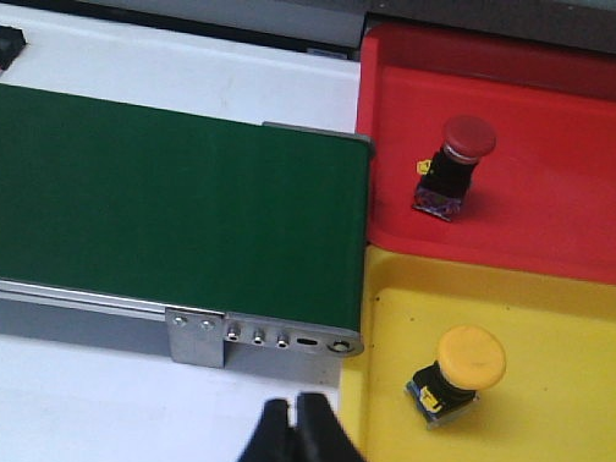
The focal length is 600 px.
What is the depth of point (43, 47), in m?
0.537
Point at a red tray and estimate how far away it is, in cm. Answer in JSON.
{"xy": [578, 194], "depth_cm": 49.9}
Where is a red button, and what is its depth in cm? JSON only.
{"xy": [469, 135], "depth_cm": 41.5}
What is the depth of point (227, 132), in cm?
40.7
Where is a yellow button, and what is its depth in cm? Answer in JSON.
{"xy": [469, 355], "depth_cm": 32.9}
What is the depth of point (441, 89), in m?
0.555
